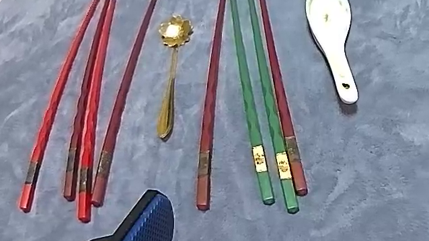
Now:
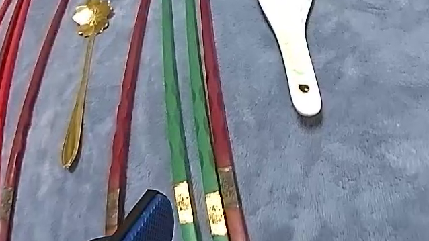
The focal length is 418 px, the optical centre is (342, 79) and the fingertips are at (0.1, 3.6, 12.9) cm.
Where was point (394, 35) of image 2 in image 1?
[406, 57]
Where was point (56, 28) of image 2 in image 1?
[142, 39]
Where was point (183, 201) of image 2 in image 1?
[260, 158]
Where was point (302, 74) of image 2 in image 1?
[344, 77]
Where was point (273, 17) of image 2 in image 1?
[321, 40]
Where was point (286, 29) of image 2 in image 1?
[331, 49]
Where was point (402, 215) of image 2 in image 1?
[410, 170]
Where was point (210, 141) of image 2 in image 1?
[279, 120]
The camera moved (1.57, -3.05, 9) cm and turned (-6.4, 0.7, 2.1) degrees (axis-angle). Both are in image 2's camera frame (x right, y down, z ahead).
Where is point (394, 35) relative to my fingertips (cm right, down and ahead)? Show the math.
Same point in image 1: (406, 57)
Lens distortion: small
With the camera's turn undone = (406, 57) rotated by (6.4, -0.7, -2.1) degrees = (400, 8)
Parallax in y = 8 - 35 = -27 px
Pixels from centre = 8 - 79 = -71 px
Depth = (focal length * move down - pixels from centre * move ahead) / parallax = (418 * (-3.05) - (-71) * 9) / (-27) = (-1274.9 - (-639)) / (-27) = -635.9 / (-27) = 23.6 cm
Right of the camera = (x - centre x) * depth / focal length = (394 - 342) * 23.6 / 418 = 2.9 cm
Down from the camera = (y - centre y) * depth / focal length = (35 - 79) * 23.6 / 418 = -2.5 cm
Offset = (right, down, depth) - fingertips = (2.9, -2.5, 23.6) - (0.1, 3.6, 12.9) = (2.8, -6.1, 10.7) cm
Between the fingers? no
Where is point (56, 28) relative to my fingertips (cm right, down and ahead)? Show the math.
Same point in image 1: (142, 39)
Lens distortion: too large to triangulate
Depth: about 23.6 cm
Right of the camera: about -19.6 cm
Down from the camera: about -3.5 cm
Offset = (right, down, depth) - fingertips = (-19.6, -3.5, 23.6) - (0.1, 3.6, 12.9) = (-19.7, -7.1, 10.7) cm
Between the fingers? no
